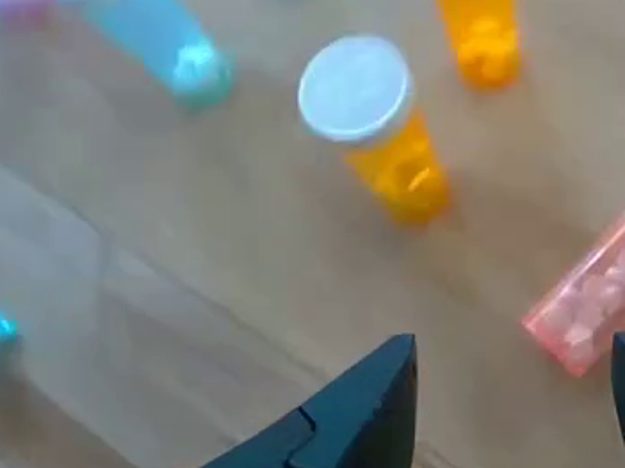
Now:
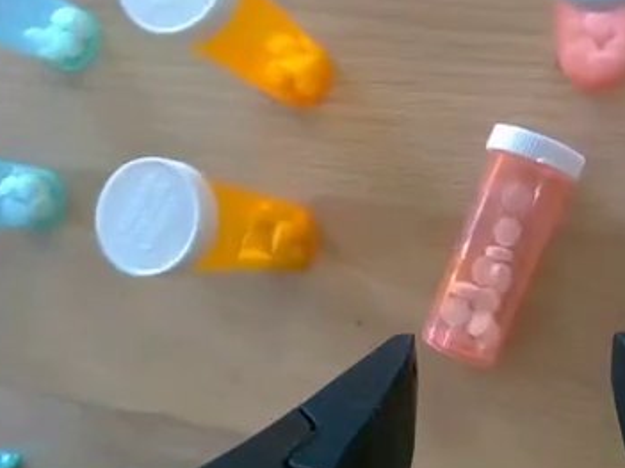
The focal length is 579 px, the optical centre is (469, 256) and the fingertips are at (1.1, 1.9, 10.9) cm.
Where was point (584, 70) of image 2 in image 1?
out of view
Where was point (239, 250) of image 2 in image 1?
[382, 173]
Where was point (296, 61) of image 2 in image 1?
[494, 45]
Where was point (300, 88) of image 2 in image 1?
[485, 71]
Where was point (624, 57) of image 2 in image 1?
out of view
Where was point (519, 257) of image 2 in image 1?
out of view
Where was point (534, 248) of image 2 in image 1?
out of view
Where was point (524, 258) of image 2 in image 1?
out of view
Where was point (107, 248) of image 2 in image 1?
[303, 99]
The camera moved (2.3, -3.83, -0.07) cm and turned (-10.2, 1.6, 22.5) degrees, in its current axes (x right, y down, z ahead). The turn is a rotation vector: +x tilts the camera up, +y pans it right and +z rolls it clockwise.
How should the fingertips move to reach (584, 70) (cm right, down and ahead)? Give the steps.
In image 1: out of view, so can't triangulate
Depth by eye ≈ 16.1 cm
Right of the camera = (x − centre x) × depth ÷ focal length = (584 − 469) × 16.1 ÷ 579 = 3.2 cm
Down from the camera = (y − centre y) × depth ÷ focal length = (70 − 256) × 16.1 ÷ 579 = -5.2 cm
From the fingertips = (right, down, depth) − fingertips = (3.2, -5.2, 16.1) − (1.1, 1.9, 10.9) = (2.1, -7.1, 5.2) cm
Between the fingers? no
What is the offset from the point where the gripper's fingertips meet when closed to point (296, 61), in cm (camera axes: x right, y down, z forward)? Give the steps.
In image 1: (494, 45)
Lens distortion: small
With the camera's turn undone = (494, 45) rotated by (10.2, -1.6, -22.5) degrees = (369, -68)
Shift in y = -68 − 61 = -129 px
Pixels from centre = -68 − 256 = -324 px
Depth = (focal length × move down − pixels from centre × move ahead) ÷ shift = (579 × (-3.83) − (-324) × (-0.07)) ÷ (-129) = (-2217.57 − 22.68) ÷ (-129) = -2240.25 ÷ (-129) = 17.4 cm
Right of the camera = (x − centre x) × depth ÷ focal length = (296 − 469) × 17.4 ÷ 579 = -5.2 cm
Down from the camera = (y − centre y) × depth ÷ focal length = (61 − 256) × 17.4 ÷ 579 = -5.9 cm
From the fingertips = (right, down, depth) − fingertips = (-5.2, -5.9, 17.4) − (1.1, 1.9, 10.9) = (-6.3, -7.8, 6.5) cm
Between the fingers? no
